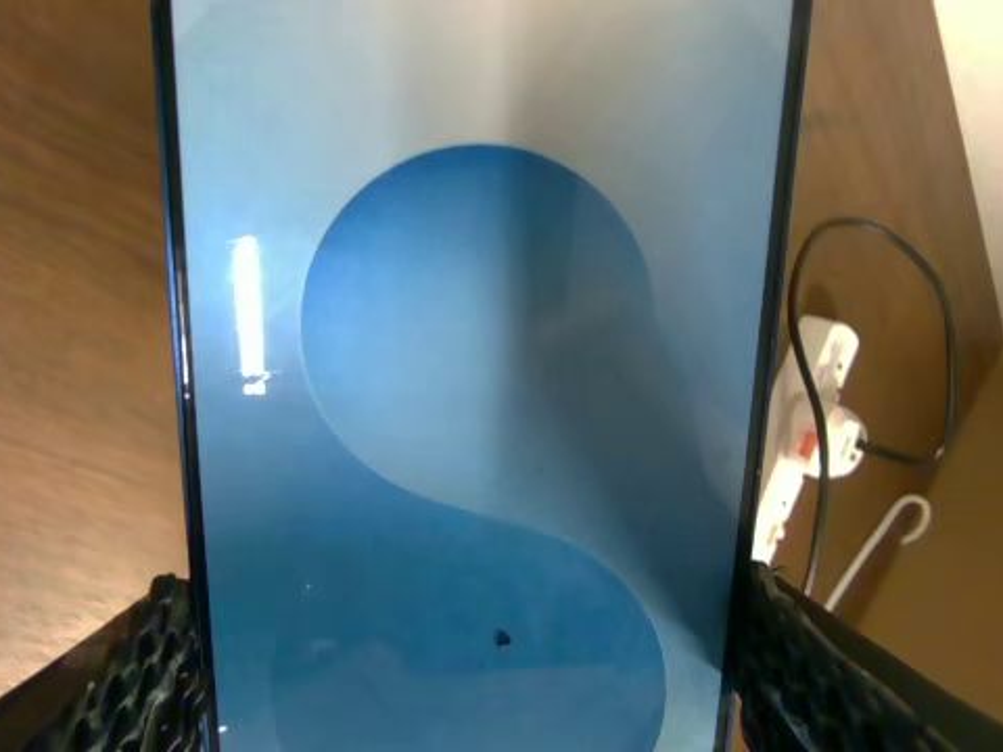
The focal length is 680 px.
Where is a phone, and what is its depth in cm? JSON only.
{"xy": [479, 176], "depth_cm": 8.1}
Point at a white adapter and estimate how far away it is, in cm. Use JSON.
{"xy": [826, 335], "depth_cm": 47.4}
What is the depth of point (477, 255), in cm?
8.3
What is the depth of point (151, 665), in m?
0.076
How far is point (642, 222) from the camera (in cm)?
8.4
